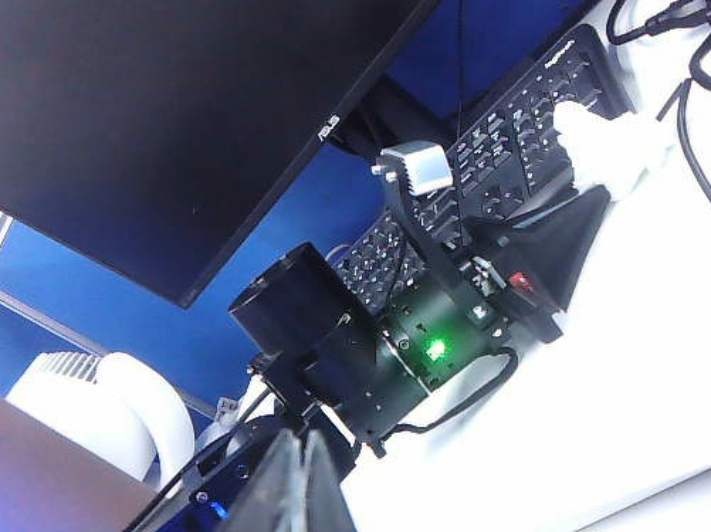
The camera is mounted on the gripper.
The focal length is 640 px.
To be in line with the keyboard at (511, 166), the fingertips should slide 4.5 in right.
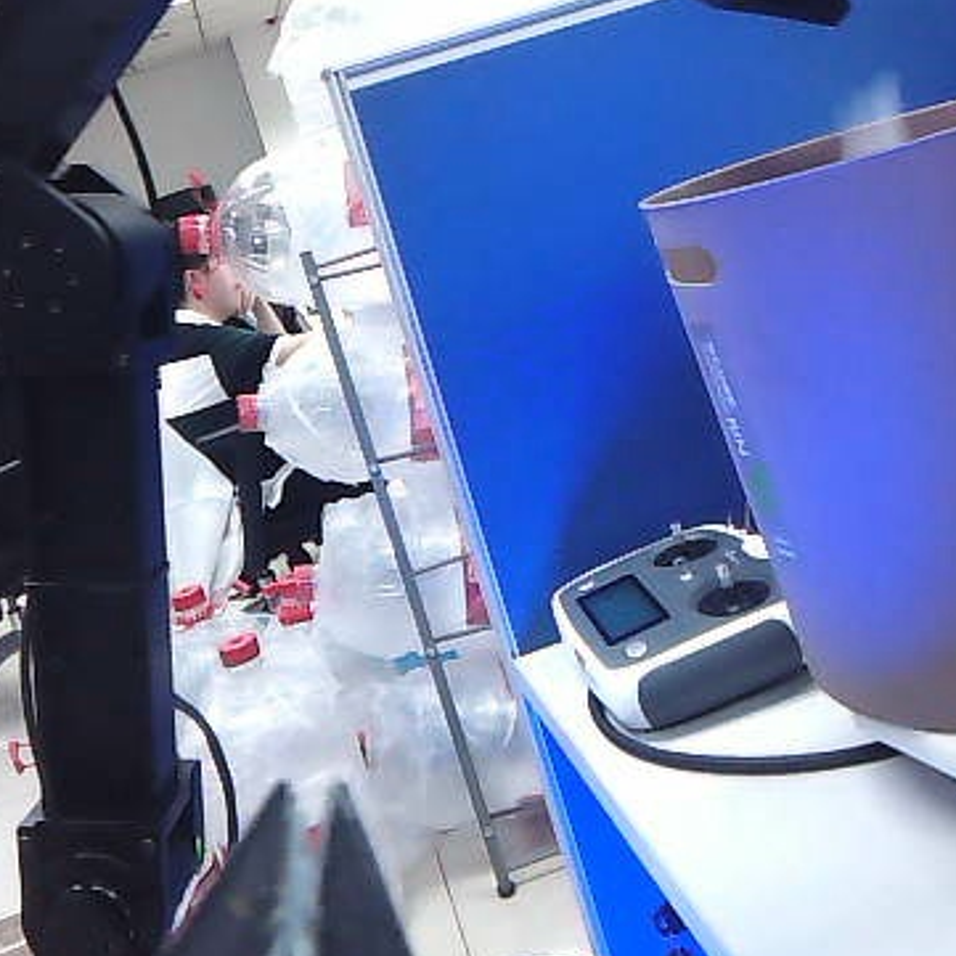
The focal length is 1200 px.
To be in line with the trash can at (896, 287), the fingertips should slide 7.5 in right.
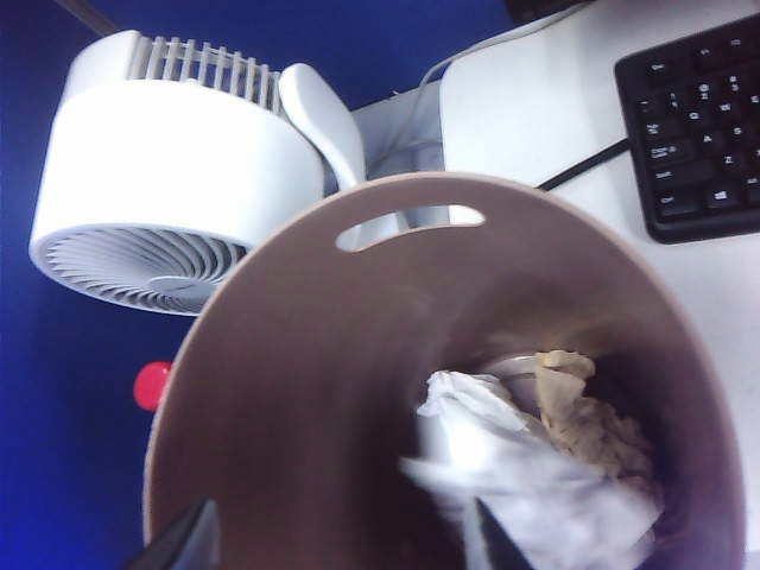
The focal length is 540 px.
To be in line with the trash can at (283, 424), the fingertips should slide 1.9 in left.
